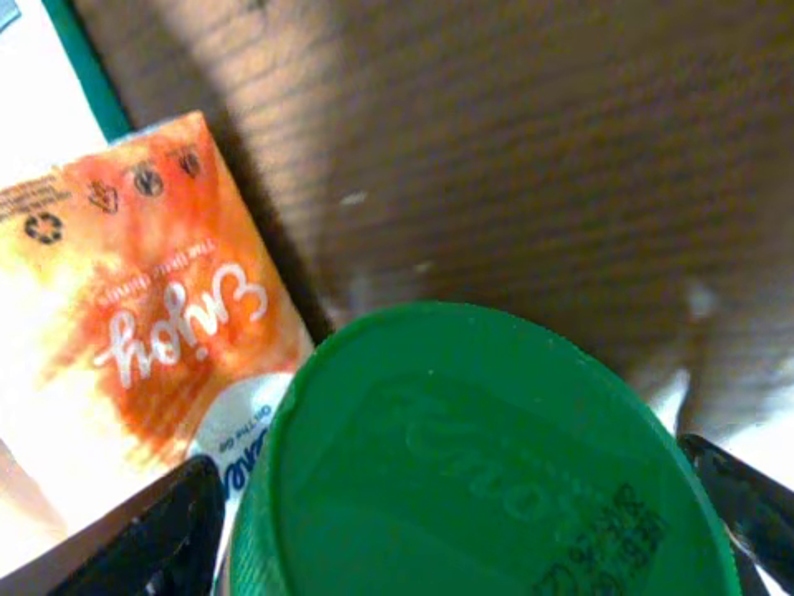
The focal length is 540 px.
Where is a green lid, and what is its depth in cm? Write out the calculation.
Position in the image: (473, 471)
Edges: (263, 449), (677, 449)
Apparent span = 677 - 263 = 414 px
Physical span ≈ 5.5 cm
Distance = focal length · physical span / apparent span = 540 · 5.5 / 414 = 7.2 cm
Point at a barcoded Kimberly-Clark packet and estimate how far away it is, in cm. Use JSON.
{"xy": [105, 320], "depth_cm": 8.2}
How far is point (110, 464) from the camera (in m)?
0.085
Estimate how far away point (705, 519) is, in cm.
6.9
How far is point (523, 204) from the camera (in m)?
0.084
